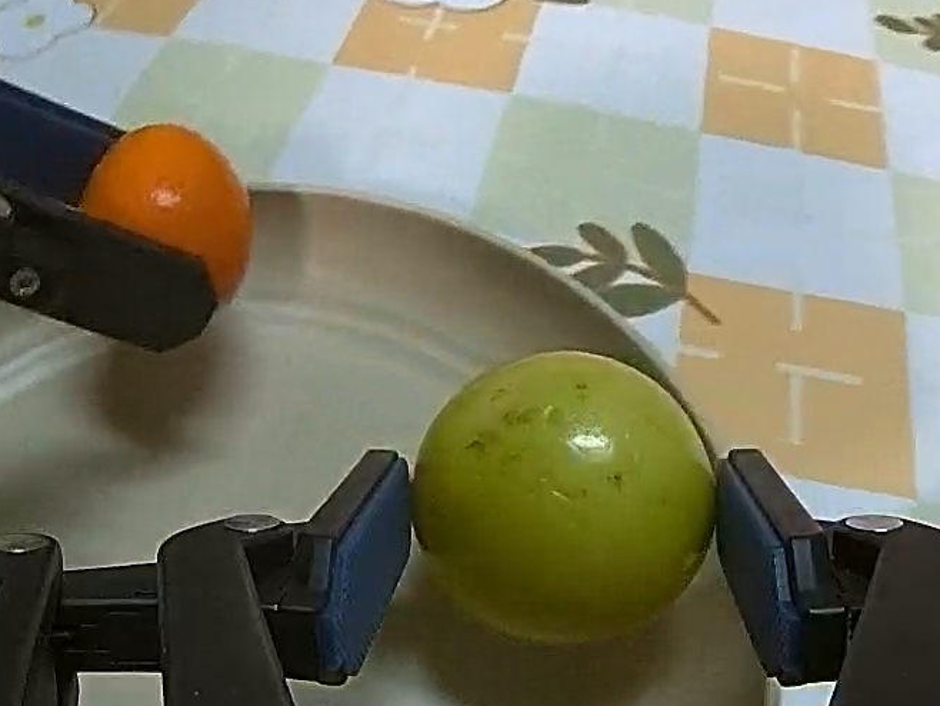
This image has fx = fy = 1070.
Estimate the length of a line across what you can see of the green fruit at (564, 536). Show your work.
Physical span ≈ 4.0 cm
Endpoints: (564, 352), (564, 642)
Apparent span = 642 - 352 = 290 px
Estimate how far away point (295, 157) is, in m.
0.279
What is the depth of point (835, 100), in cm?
31.5
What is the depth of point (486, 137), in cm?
29.0
